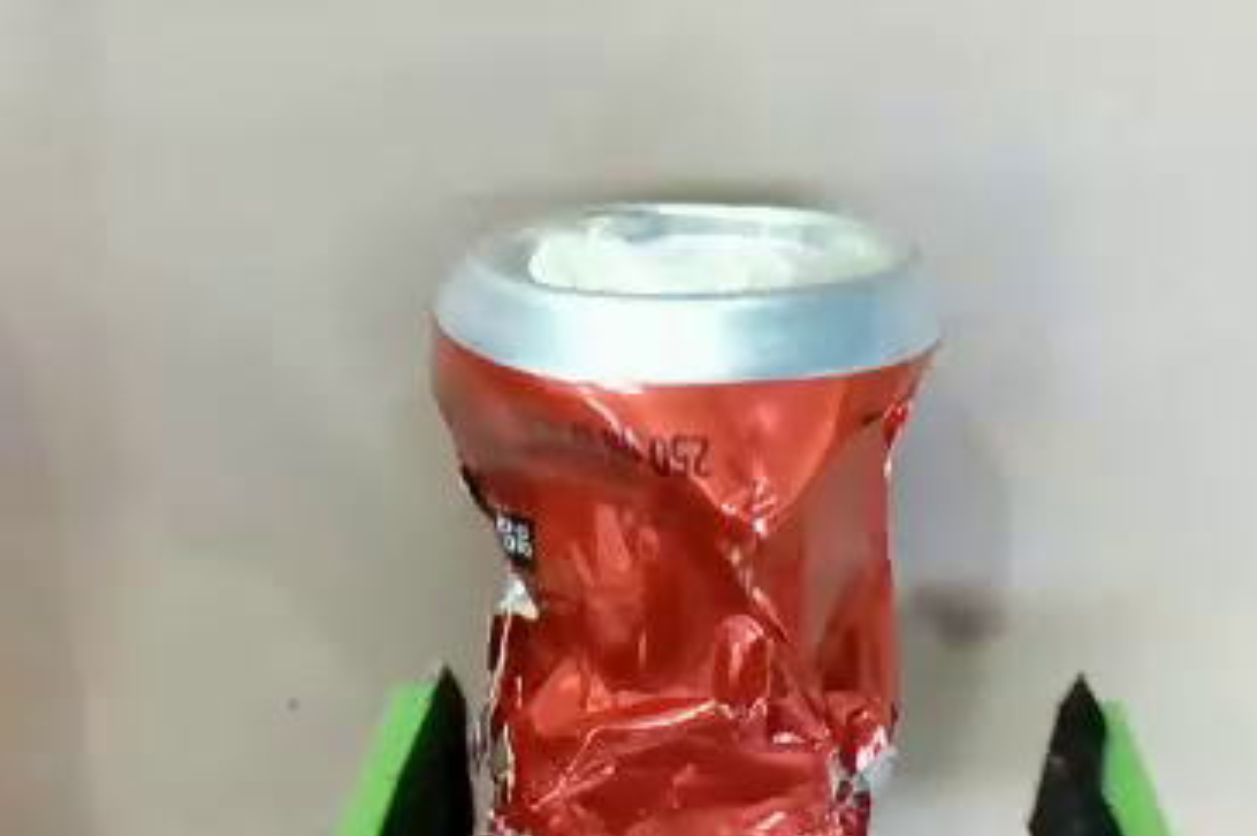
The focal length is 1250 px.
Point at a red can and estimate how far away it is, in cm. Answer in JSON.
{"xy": [671, 378], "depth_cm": 10.5}
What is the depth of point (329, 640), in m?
0.161
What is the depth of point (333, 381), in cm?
15.2
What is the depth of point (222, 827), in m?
0.169
